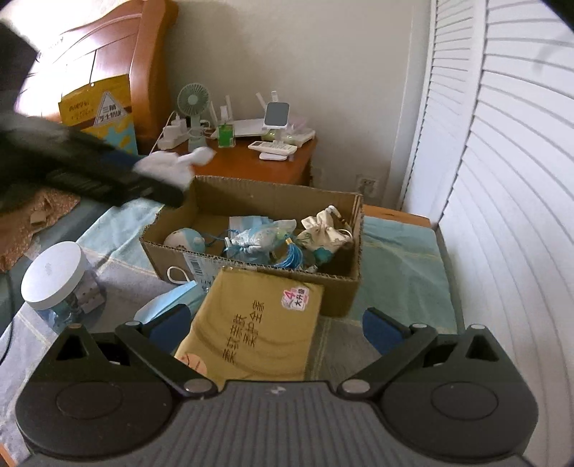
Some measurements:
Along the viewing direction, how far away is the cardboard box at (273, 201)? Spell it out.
fourteen inches
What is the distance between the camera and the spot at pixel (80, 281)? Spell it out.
nine inches
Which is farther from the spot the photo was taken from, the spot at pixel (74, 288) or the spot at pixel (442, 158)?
the spot at pixel (442, 158)
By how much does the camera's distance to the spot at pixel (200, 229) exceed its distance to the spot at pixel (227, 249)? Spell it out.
three inches
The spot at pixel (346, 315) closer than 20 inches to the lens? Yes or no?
yes
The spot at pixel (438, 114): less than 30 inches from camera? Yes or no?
yes
